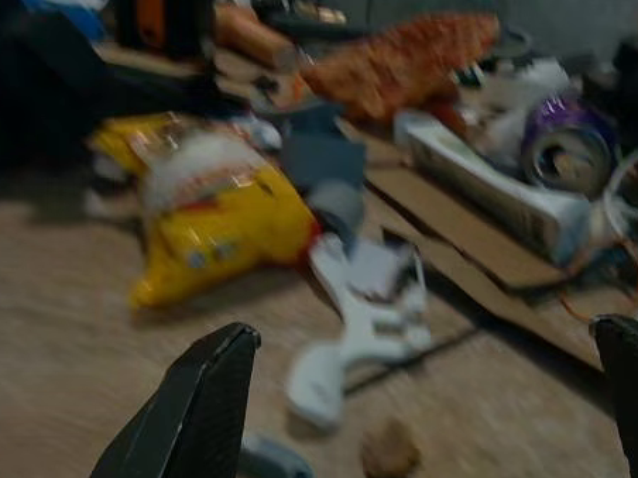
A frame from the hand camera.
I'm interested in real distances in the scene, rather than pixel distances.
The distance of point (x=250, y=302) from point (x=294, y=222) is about 4.0 centimeters.
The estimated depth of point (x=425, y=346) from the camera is 23.2 centimeters.
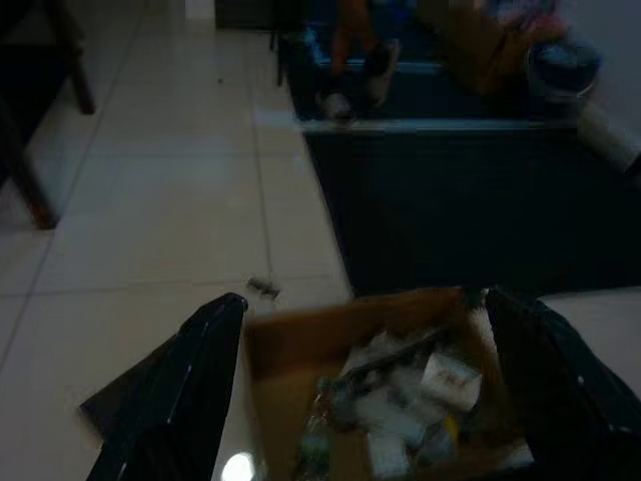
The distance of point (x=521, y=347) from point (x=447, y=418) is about 76.7 centimeters.
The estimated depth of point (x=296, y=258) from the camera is 106.5 centimeters.
